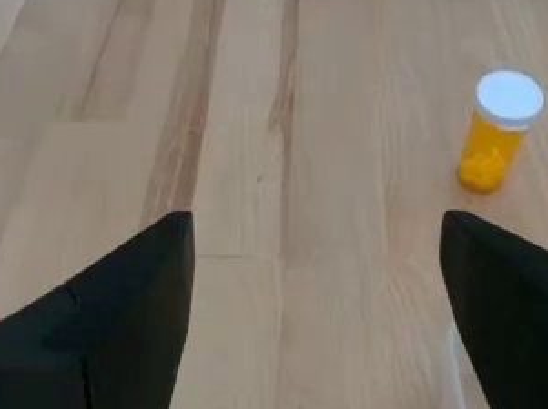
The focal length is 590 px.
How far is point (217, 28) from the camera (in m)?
0.36
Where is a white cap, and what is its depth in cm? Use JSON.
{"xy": [508, 95], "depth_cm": 23.7}
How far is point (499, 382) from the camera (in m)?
0.09
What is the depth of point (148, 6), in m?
0.38
